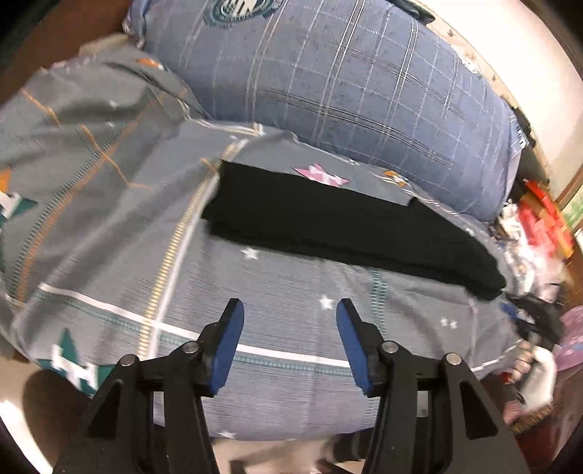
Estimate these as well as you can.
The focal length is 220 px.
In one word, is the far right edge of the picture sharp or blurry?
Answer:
Blurry
Could you tell me how far apart the black pants near (338,222) and the grey bedsheet near (273,291) really are in millimetres? A rough figure will do.
Answer:
It's about 117 millimeters.
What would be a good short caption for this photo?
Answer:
Black garment on a patterned bed
How far is it from the surface at (325,160) over to the surface at (315,274) in millimetres? A rough figure will do.
Answer:
Straight line: 265 millimeters.
Estimate the true distance between the point near (346,80) and the surface at (268,290). In millimetres, please. A rough figure will do.
Answer:
I'd say 455 millimeters.
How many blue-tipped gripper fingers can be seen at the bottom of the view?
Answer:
There are two blue-tipped gripper fingers.
